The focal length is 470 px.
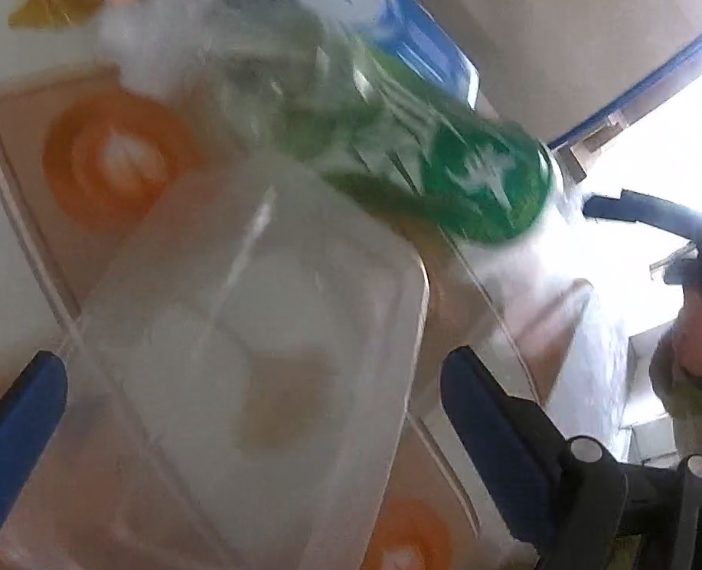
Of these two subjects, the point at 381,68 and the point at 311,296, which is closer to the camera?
the point at 381,68

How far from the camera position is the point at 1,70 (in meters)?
0.13

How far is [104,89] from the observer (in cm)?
16.2

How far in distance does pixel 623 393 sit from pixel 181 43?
6.442ft

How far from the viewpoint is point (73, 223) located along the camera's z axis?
0.14m

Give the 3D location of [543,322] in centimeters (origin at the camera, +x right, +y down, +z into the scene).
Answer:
(13.5, 2.9, 30.9)

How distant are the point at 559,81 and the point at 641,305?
1.31 metres

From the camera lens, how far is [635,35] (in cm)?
119.2

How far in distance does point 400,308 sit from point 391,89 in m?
0.10

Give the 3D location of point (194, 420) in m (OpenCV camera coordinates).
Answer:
(-0.049, 0.046, 0.144)

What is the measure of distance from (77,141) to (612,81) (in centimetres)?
165.1

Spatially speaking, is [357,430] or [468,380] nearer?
[468,380]

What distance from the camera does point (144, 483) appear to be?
12.6 cm

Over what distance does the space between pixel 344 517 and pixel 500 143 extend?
0.18 metres

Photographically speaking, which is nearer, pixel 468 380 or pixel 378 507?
pixel 468 380

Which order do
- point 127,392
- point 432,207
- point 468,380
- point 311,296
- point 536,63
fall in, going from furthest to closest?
point 536,63, point 432,207, point 311,296, point 127,392, point 468,380

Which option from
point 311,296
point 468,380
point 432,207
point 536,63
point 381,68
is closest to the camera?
point 468,380

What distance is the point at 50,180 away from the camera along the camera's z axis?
0.14 metres

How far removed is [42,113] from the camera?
14.1 cm

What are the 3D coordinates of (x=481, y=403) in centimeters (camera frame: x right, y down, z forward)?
(3.0, 2.7, 10.0)

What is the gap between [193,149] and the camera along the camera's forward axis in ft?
0.59

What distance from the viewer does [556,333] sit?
319 millimetres

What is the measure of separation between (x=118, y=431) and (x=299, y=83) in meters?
0.13
